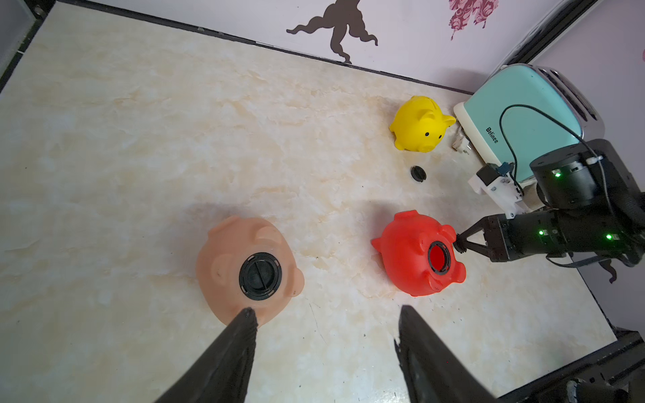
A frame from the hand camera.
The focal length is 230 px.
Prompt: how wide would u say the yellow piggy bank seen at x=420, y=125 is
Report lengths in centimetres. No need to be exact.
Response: 11 cm.

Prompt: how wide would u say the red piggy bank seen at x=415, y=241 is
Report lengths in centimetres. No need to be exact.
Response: 11 cm.

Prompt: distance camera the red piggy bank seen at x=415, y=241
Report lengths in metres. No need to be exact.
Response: 0.31 m.

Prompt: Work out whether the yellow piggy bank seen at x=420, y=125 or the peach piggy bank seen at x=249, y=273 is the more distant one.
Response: The yellow piggy bank.

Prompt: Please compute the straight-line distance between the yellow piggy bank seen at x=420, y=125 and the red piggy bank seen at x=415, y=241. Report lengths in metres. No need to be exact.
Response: 0.26 m.

